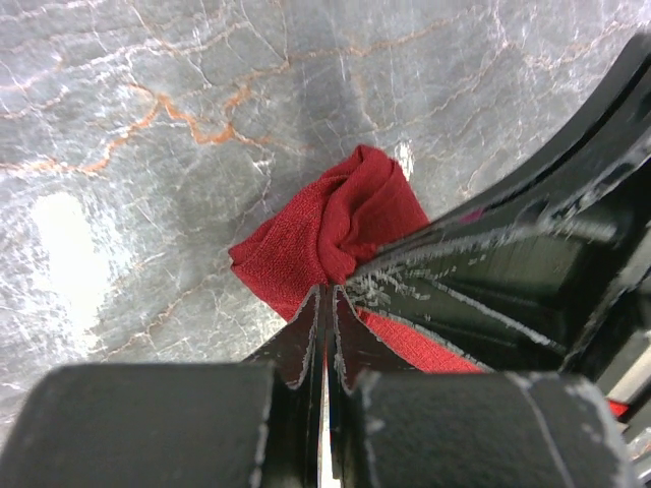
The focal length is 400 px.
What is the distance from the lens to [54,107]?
139mm

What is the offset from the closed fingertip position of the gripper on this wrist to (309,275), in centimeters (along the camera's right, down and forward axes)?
(-0.6, -0.8, 0.2)

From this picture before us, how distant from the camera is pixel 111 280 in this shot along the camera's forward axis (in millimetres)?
156

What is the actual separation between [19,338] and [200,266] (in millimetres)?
70

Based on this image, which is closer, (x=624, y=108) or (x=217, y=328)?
(x=624, y=108)

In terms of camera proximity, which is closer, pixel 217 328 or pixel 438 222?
pixel 438 222

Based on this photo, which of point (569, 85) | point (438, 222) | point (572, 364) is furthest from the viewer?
point (569, 85)

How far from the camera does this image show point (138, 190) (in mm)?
154

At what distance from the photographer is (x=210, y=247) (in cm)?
16.8

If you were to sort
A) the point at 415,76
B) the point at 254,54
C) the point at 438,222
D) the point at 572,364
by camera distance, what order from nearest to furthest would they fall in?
the point at 572,364, the point at 438,222, the point at 254,54, the point at 415,76

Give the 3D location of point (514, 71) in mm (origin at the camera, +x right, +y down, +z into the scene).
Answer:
(98, -93, 212)

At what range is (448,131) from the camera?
20.3 cm

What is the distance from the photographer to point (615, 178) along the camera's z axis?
8.5cm

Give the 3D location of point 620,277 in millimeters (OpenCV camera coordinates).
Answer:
(70, 8, 95)

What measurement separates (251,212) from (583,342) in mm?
129

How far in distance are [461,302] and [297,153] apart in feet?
0.31

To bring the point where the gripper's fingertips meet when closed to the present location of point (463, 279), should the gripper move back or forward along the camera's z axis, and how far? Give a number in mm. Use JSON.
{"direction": "back", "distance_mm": 20}

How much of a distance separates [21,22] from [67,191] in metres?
0.06

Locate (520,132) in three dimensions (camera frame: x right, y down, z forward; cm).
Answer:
(10.6, -6.3, 22.1)

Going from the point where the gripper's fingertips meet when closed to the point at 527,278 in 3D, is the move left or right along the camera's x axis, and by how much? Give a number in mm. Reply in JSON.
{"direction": "right", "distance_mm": 61}

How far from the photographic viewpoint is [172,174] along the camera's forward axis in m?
0.16

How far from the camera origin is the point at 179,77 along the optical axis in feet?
0.50

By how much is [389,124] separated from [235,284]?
103mm

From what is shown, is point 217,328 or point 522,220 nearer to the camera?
point 522,220

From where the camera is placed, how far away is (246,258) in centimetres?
15.4

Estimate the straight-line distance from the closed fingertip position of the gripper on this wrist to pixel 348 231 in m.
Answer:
0.03

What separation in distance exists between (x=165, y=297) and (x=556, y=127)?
0.23 meters
